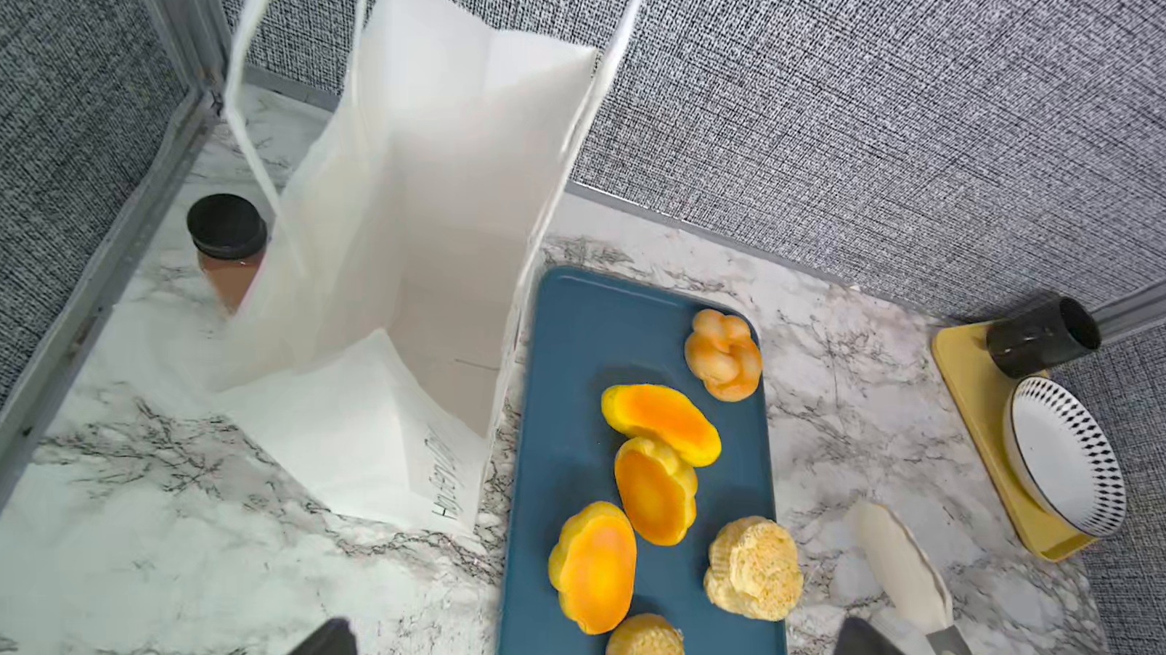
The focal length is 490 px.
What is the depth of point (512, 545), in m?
0.414
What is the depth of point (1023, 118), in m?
0.498
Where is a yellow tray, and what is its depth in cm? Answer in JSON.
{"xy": [979, 388], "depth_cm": 68.2}
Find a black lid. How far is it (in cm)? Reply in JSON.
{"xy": [224, 219], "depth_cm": 33.1}
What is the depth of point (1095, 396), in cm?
71.9
